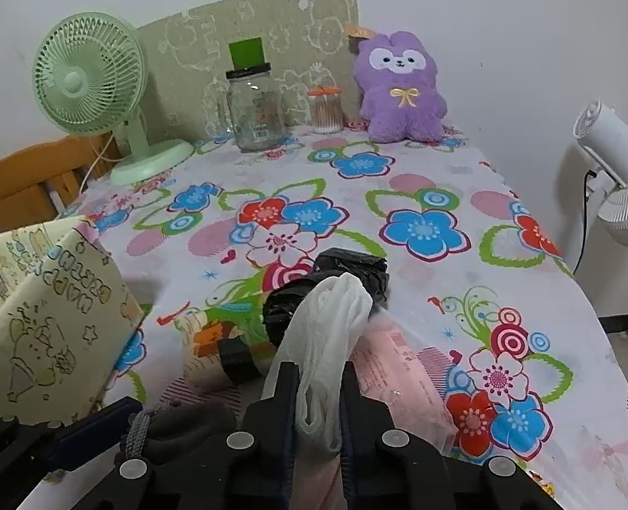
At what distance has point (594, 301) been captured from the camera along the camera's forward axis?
84.6 centimetres

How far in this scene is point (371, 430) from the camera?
0.262ft

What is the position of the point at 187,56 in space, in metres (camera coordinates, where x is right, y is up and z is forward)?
(-0.246, 0.399, 0.571)

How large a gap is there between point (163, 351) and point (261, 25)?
0.59 meters

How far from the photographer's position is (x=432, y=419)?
0.15m

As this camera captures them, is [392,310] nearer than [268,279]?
Yes

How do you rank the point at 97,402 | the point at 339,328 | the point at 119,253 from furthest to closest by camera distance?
1. the point at 119,253
2. the point at 97,402
3. the point at 339,328

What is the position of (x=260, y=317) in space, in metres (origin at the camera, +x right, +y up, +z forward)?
(-0.033, -0.037, 0.205)

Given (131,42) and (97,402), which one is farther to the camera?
(131,42)

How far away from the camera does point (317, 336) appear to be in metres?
0.12

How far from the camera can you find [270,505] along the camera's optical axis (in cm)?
6.0

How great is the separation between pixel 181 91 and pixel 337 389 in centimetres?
69.5

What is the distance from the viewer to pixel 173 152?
1.867 ft

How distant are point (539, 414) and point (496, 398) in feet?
0.09

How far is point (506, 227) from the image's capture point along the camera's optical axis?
0.959 ft

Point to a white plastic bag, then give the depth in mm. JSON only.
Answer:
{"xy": [330, 338], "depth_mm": 118}

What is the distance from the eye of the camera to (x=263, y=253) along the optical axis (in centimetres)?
30.0

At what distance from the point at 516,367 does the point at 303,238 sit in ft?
0.68
